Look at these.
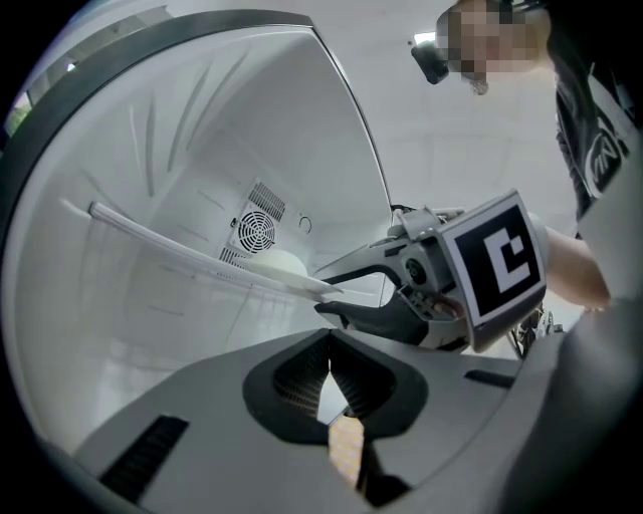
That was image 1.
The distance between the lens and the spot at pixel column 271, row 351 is 7.3cm.
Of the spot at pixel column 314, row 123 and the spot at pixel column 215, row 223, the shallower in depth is the spot at pixel column 314, row 123.
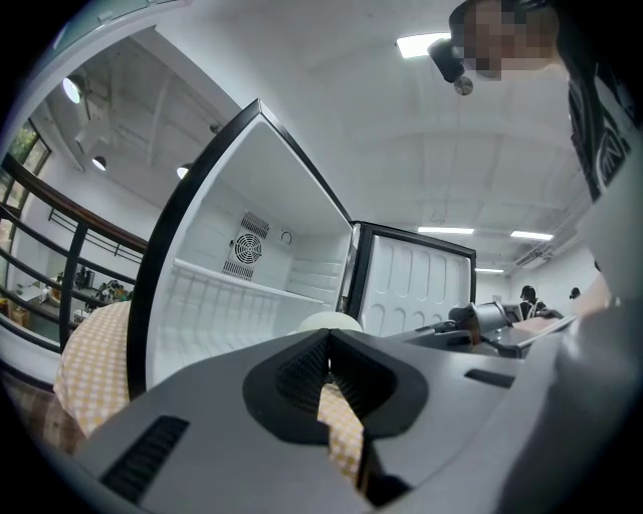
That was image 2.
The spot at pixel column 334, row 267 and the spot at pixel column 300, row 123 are 162.3cm apart.
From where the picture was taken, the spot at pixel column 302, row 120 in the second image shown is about 121.8cm away.
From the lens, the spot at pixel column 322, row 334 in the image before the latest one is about 9.7cm away.
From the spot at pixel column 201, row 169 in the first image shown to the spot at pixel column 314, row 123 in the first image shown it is 18.8cm.
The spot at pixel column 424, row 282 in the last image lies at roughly 38.8cm from the camera.
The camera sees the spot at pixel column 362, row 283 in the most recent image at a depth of 39.1cm.
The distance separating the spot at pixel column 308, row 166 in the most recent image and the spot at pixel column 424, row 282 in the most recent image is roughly 42.5cm.
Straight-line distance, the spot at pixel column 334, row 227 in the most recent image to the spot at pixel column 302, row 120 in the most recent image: 150.4cm.
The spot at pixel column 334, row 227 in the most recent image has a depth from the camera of 45.9cm.
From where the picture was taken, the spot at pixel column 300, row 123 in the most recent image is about 123.7cm away.
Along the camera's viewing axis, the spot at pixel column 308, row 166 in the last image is 27.5cm out.
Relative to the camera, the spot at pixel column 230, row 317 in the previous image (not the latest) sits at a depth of 24.3cm.
